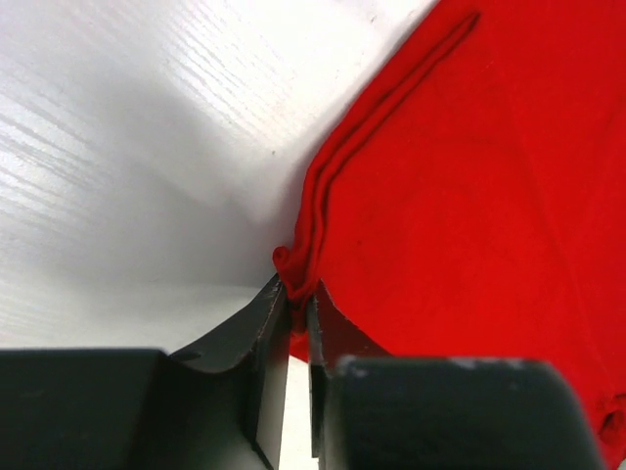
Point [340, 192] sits 14 centimeters from the camera.
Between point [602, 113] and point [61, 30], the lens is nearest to point [61, 30].
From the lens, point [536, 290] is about 21 centimeters away.
